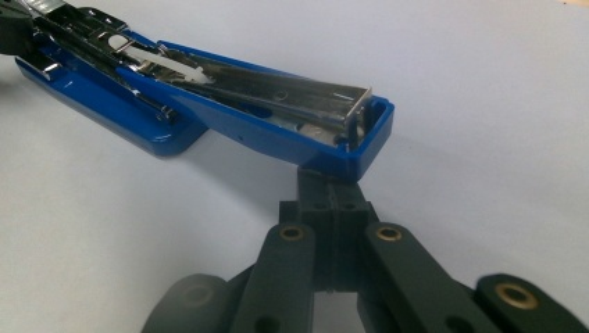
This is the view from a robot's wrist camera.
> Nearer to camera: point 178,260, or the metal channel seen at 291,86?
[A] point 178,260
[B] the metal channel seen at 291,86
B
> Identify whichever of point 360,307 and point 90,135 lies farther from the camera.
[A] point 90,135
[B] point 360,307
A
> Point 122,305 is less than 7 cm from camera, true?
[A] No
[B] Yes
A
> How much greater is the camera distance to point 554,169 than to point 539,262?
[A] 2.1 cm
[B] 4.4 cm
A
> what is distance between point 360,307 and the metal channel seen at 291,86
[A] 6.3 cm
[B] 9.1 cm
A
